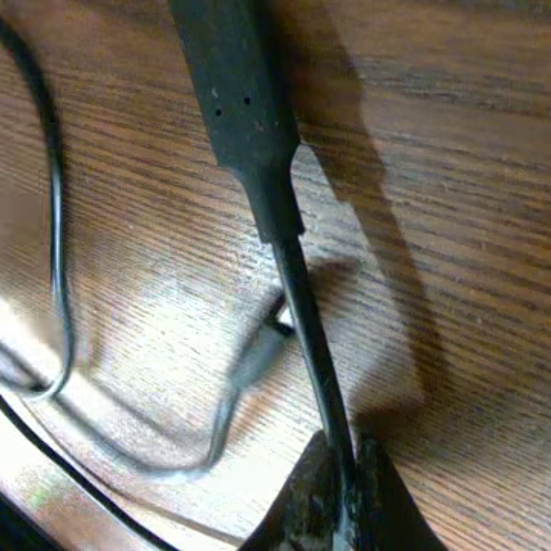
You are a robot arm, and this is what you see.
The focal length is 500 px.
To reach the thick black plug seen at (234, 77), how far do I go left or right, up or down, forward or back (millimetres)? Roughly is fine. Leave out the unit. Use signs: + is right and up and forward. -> -15, 68, -3
